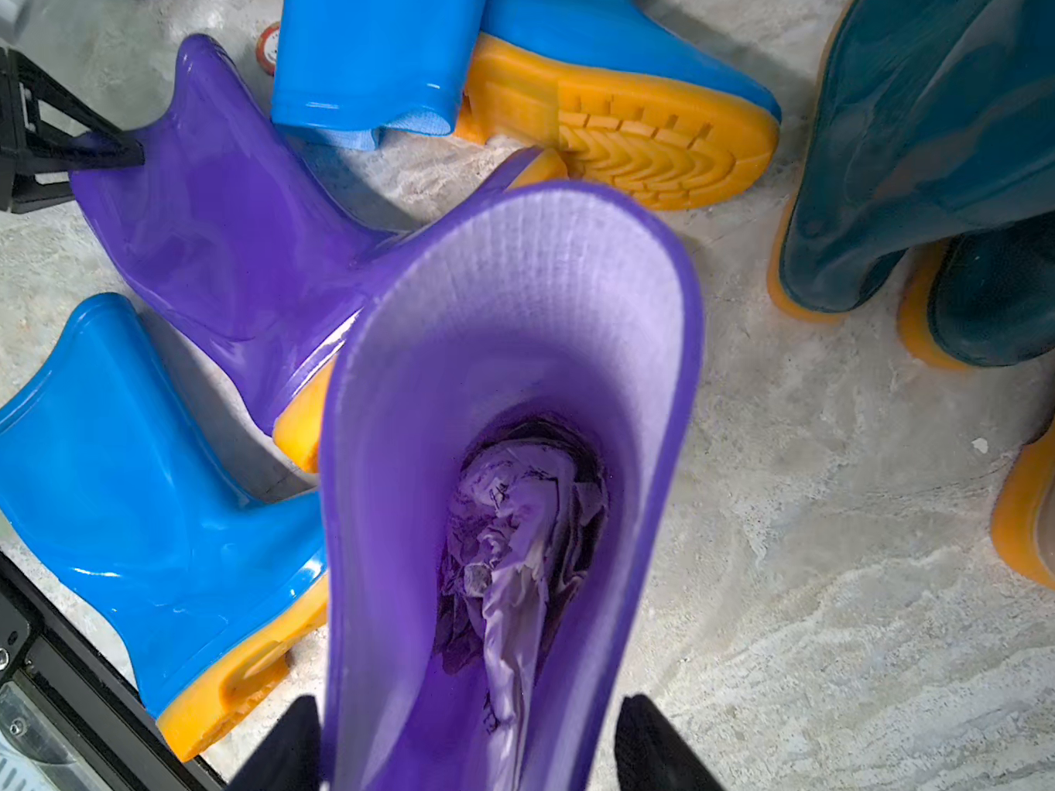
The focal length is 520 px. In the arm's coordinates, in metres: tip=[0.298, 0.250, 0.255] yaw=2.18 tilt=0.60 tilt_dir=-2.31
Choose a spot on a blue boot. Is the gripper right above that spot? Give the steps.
Blue boot: at (587, 82)
Going straight down, the gripper lands at: (517, 563)
Error right in the image ~ 0.043 m
Error up in the image ~ 0.248 m
Image right, in the arm's axes = (cos(yaw), sin(yaw)) = (cos(2.18), sin(2.18)) = (-0.572, 0.820)
Image up, in the arm's axes = (-sin(yaw), cos(yaw)) = (-0.820, -0.572)
Move = error right * image right + error up * image up = 0.043 * (-0.572, 0.820) + 0.248 * (-0.820, -0.572) = (-0.228, -0.107) m
Goal = tip + move = (0.298, 0.250) + (-0.228, -0.107) = (0.070, 0.143) m
Length of the move = sqrt((-0.228)**2 + (-0.107)**2) = 0.252 m
Lined up (within 0.02 m)? 0.252 >= 0.02, so no
